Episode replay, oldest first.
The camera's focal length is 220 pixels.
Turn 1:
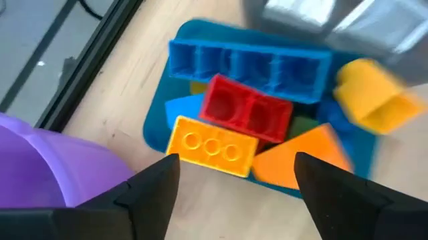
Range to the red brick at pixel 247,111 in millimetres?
~162 millimetres
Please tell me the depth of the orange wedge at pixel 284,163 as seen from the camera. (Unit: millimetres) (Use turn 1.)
~157 millimetres
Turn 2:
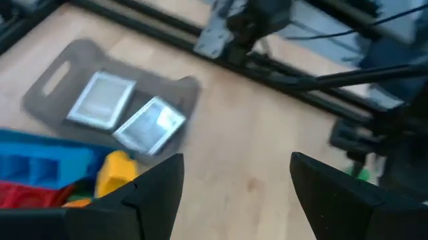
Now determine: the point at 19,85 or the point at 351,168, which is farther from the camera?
the point at 351,168
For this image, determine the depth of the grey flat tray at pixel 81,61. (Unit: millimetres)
~330 millimetres
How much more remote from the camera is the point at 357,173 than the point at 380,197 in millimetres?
~293 millimetres
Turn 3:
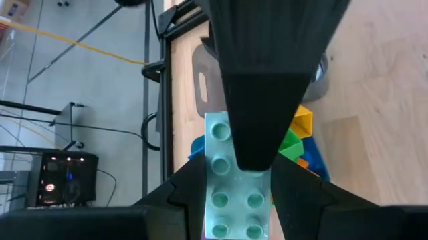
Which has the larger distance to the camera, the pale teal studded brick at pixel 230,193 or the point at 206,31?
the point at 206,31
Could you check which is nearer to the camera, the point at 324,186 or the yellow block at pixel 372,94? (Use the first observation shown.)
the point at 324,186
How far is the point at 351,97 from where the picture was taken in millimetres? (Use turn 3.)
~298 millimetres
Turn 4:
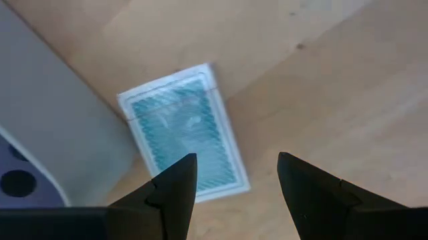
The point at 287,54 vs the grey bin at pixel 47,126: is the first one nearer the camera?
no
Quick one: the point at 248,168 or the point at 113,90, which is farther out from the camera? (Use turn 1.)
the point at 113,90
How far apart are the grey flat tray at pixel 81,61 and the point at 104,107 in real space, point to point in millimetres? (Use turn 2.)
~79 millimetres
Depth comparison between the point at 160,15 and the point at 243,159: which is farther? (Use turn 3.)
the point at 160,15
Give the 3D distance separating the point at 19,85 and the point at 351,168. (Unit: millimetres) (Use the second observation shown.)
~612 millimetres
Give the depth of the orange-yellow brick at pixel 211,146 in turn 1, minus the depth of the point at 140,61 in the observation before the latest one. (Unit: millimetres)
-1981 millimetres
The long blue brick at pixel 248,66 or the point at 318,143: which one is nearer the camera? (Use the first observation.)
the point at 318,143
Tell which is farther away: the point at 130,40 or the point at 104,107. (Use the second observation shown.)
the point at 130,40
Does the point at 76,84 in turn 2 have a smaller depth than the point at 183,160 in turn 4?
no
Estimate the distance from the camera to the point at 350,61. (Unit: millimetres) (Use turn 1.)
~176 millimetres
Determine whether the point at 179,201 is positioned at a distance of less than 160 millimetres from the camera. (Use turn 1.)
no
